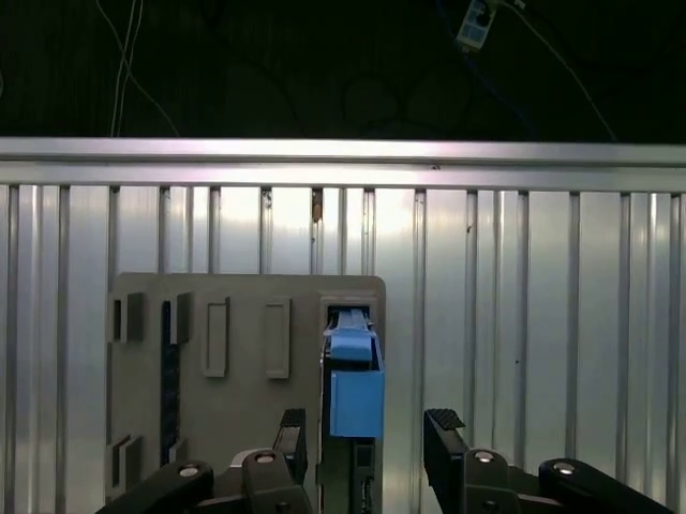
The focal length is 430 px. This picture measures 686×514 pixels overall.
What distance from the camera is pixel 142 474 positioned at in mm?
319

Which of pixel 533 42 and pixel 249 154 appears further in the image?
pixel 533 42

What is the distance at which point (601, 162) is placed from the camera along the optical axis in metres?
0.326

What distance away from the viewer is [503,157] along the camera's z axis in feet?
1.074

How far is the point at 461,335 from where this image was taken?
0.330m

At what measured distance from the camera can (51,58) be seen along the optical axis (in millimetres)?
1167

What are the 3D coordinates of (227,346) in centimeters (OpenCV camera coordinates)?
(-8.4, 6.4, 31.9)

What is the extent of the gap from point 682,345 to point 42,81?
148.9 centimetres

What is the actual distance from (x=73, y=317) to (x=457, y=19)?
118.4 centimetres

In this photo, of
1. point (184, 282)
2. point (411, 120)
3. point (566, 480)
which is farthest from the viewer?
point (411, 120)

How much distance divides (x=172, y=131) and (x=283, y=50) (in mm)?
371

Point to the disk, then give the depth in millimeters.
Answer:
(353, 391), 170 millimeters

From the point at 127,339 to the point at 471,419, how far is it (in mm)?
264

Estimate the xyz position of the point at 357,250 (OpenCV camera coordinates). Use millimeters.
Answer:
(13, -9, 331)

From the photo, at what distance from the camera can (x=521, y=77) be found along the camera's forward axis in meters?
1.134

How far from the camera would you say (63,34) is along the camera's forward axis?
116.7cm

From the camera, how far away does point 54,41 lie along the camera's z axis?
116.8 cm
